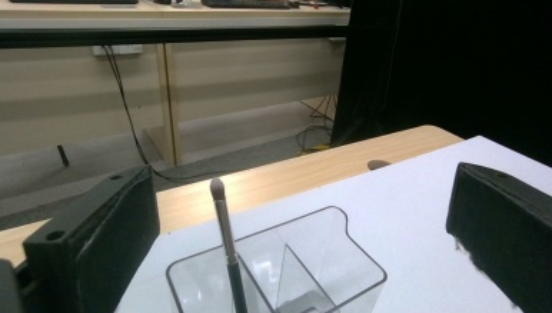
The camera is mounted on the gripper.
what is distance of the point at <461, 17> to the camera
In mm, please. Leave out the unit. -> 1117
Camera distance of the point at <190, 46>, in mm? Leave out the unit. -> 1340
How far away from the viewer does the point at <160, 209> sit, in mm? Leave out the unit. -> 389
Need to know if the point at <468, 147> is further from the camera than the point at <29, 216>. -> Nope
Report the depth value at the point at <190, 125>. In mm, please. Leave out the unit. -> 2002
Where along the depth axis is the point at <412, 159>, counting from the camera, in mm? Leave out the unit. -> 509
